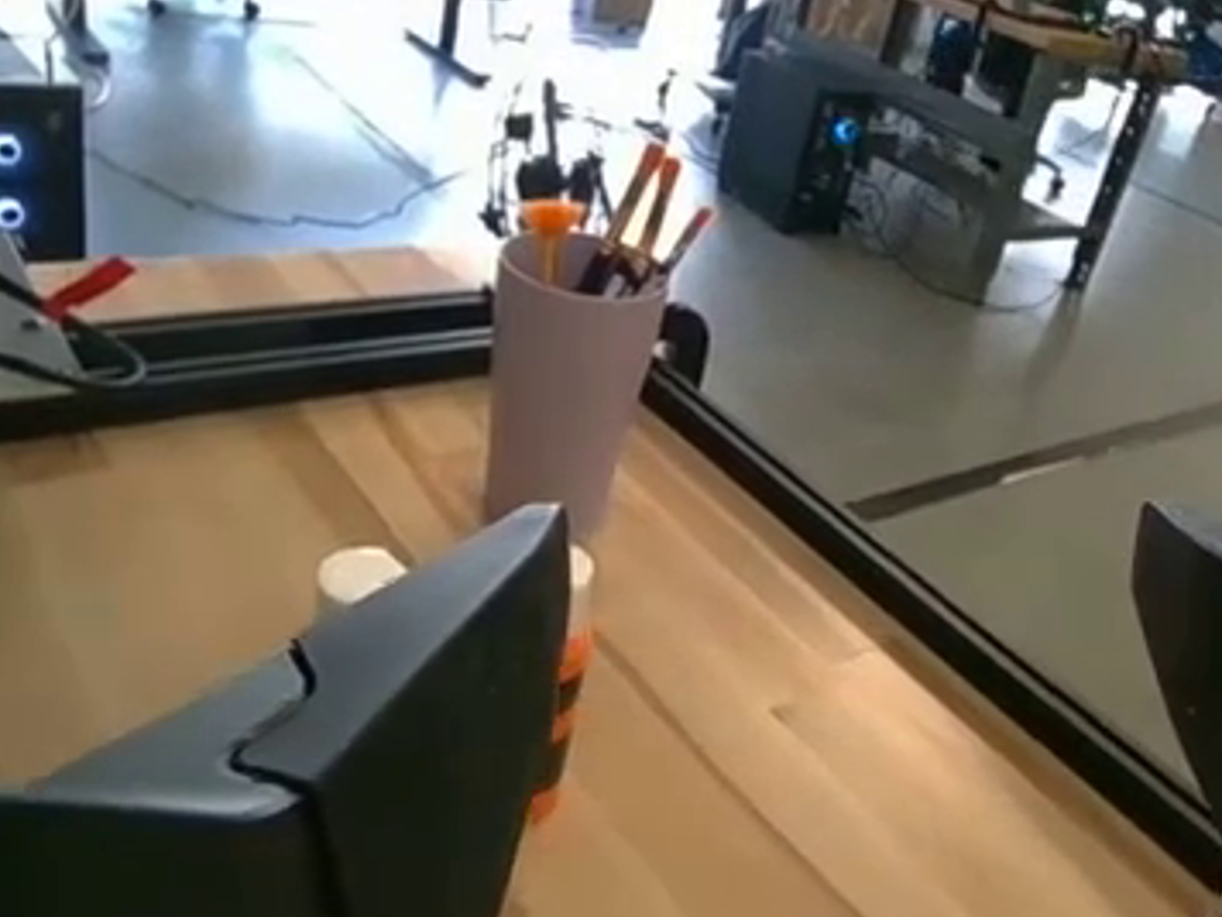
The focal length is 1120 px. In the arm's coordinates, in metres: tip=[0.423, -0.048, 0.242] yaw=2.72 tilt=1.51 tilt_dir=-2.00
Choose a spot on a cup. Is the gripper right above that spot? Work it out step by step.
Cup: at (571, 379)
Going straight down, the gripper lands: below the image
Error right in the image: about -0.074 m
Error up in the image: about 0.347 m
Image right, in the arm's axes = (cos(yaw), sin(yaw)) = (cos(2.72), sin(2.72)) = (-0.912, 0.409)
Image up, in the arm's axes = (-sin(yaw), cos(yaw)) = (-0.409, -0.912)
Move = error right * image right + error up * image up = -0.074 * (-0.912, 0.409) + 0.347 * (-0.409, -0.912) = (-0.074, -0.347) m
Goal = tip + move = (0.423, -0.048) + (-0.074, -0.347) = (0.349, -0.395) m
Length of the move = sqrt((-0.074)^2 + (-0.347)^2) = 0.355 m
Lined up (within 0.02 m)? 0.355 >= 0.02, so no
